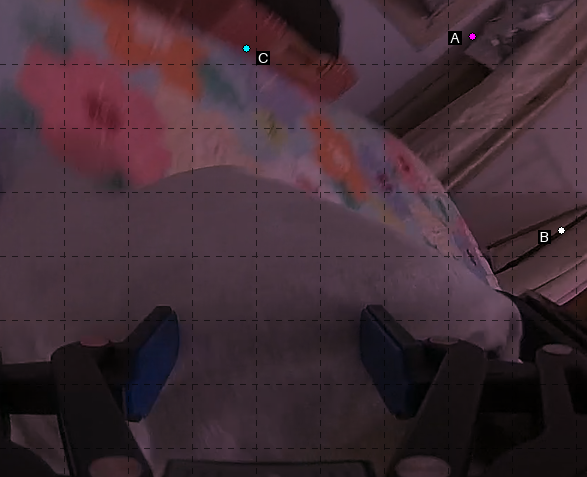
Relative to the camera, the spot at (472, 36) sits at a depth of 1.62m.
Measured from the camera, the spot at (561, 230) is 1.49m away.
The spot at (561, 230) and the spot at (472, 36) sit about 0.71m from each other.
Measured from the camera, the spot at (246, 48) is 0.79m away.
